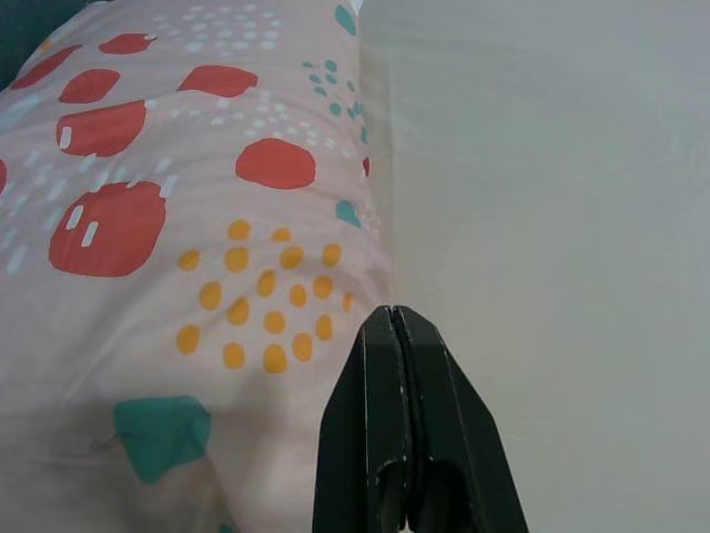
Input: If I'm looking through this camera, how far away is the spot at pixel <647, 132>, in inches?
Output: ~18.6 in.
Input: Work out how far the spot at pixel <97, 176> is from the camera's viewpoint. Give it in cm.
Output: ~29.3 cm.
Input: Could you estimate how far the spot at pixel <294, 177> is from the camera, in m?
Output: ~0.312 m.
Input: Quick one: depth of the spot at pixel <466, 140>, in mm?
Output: ~472 mm.
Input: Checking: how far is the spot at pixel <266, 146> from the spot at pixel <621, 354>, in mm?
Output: ~294 mm.
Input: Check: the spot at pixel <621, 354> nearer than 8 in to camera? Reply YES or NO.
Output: NO.
